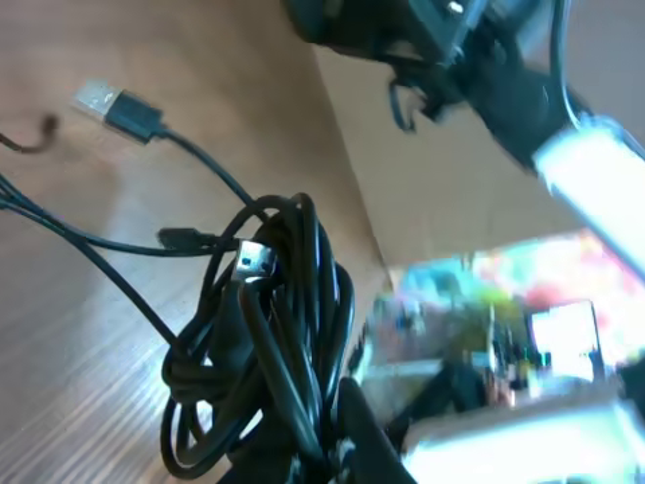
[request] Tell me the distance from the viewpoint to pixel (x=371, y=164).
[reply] Depth: 84.2 cm.
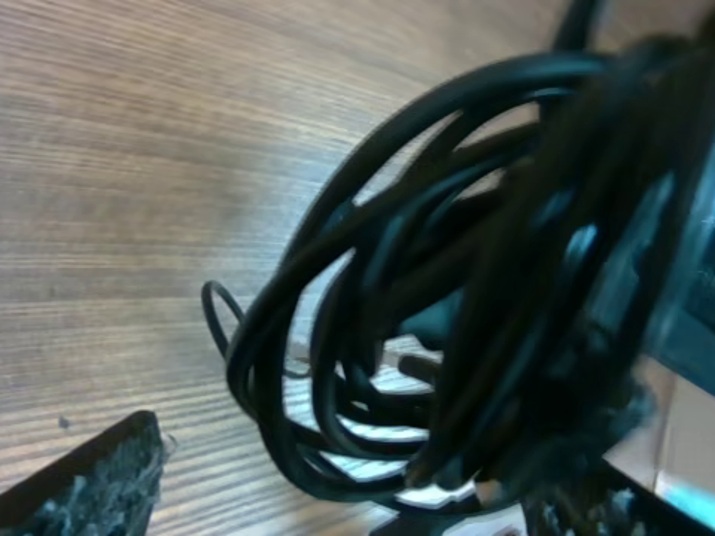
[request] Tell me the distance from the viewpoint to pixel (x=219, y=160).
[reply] Depth: 23.1 cm.
